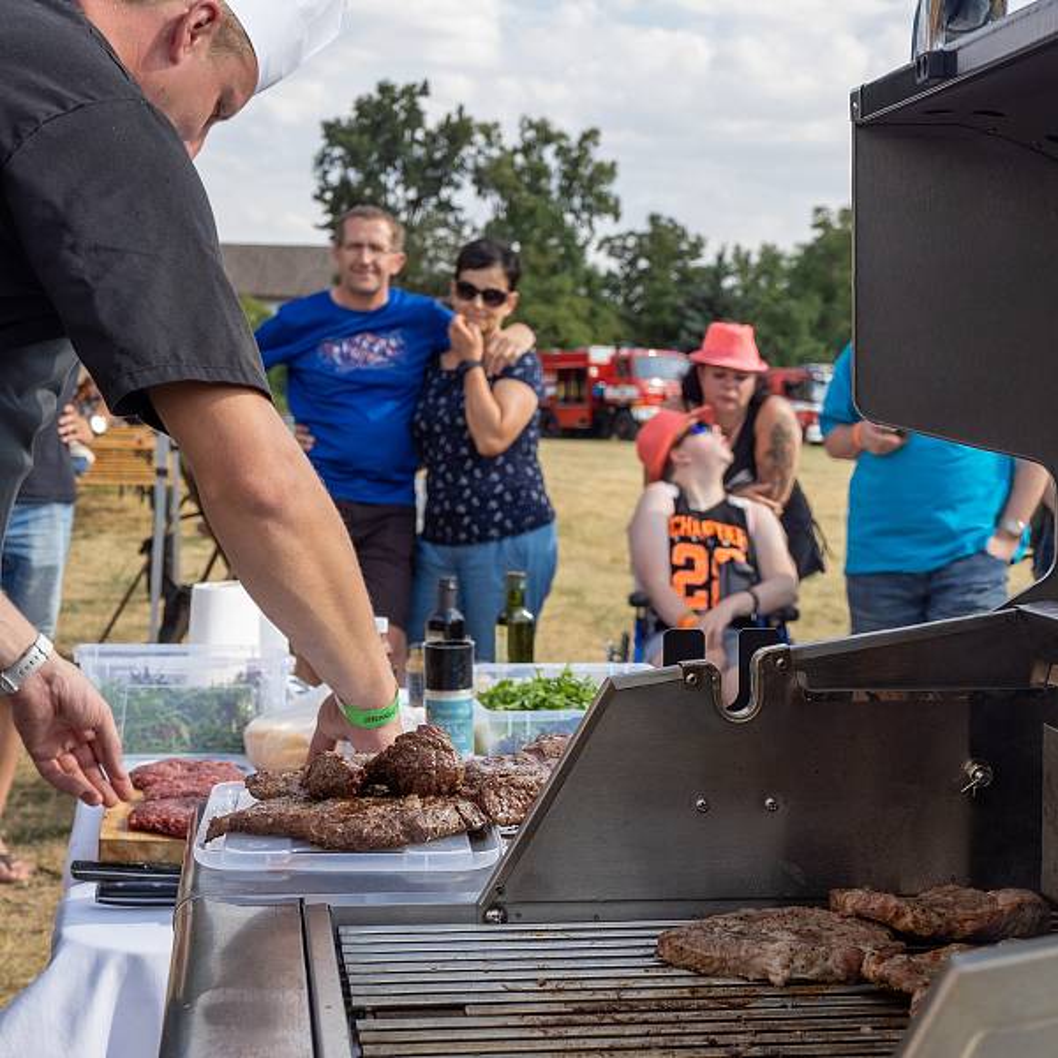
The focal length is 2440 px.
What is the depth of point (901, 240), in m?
3.052
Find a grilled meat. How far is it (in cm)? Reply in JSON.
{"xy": [357, 822], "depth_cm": 320.7}
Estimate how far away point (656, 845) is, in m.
2.959
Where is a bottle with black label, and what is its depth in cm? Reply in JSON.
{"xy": [452, 692], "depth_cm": 382.6}
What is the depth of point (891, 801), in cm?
300.4
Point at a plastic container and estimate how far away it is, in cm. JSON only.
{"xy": [320, 857], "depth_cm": 312.3}
